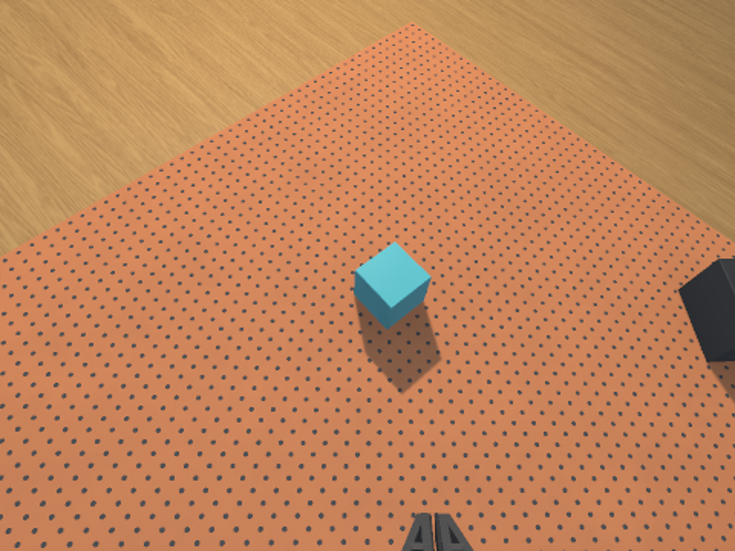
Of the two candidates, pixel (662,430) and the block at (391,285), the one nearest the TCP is the block at (391,285).
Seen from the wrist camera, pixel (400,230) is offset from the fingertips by one centimetre to the left.
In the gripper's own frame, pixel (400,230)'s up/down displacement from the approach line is five centimetres up.
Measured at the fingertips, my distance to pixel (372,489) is nineteen centimetres.
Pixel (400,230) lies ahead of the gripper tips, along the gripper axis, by twenty-nine centimetres.
